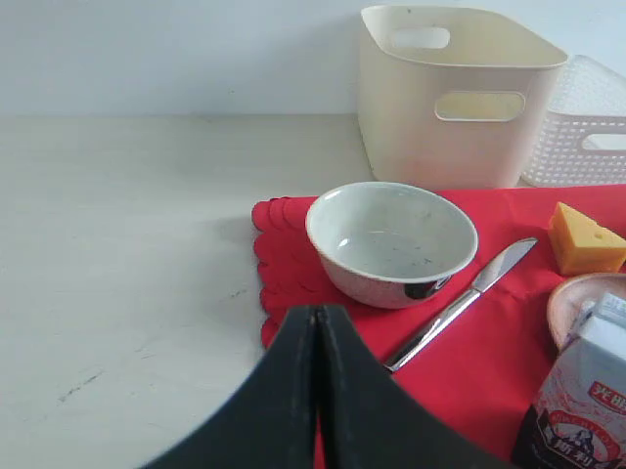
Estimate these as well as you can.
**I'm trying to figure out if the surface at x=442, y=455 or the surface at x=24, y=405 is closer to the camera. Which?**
the surface at x=442, y=455

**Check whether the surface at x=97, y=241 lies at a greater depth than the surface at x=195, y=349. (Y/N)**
Y

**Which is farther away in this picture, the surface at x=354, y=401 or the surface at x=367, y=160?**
the surface at x=367, y=160

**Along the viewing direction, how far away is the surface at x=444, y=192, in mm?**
about 461 millimeters

